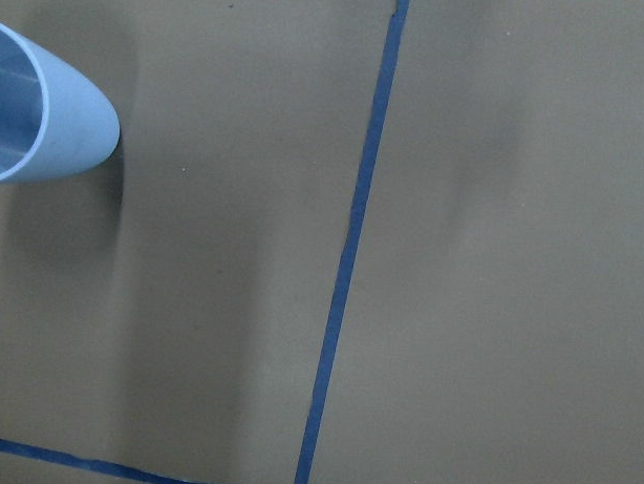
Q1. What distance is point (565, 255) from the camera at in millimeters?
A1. 330 mm

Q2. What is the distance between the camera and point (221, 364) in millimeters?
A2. 346 mm

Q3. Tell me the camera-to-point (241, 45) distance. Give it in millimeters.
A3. 320 mm

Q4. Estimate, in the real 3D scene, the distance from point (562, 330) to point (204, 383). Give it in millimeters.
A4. 256 mm

